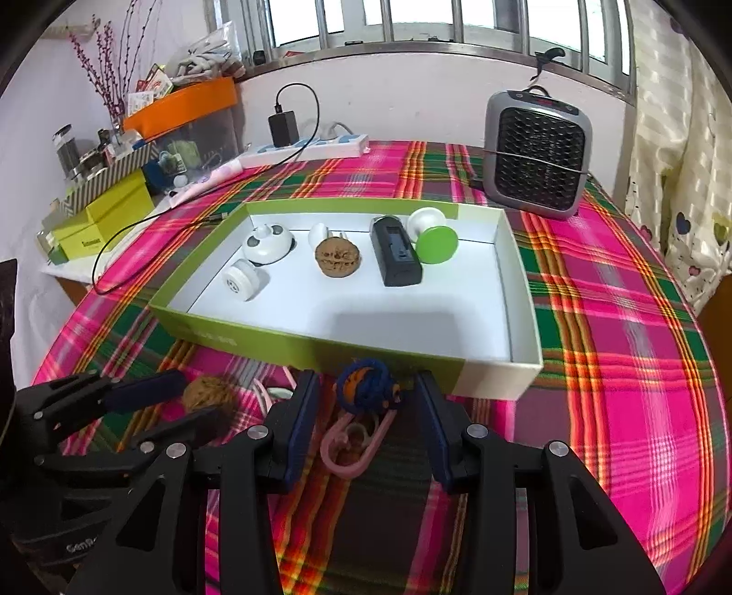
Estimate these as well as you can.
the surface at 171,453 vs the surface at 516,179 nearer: the surface at 171,453
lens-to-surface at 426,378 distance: 4.3 in
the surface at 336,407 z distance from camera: 5.6 in
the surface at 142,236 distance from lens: 13.2 in
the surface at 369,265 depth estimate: 8.5 in
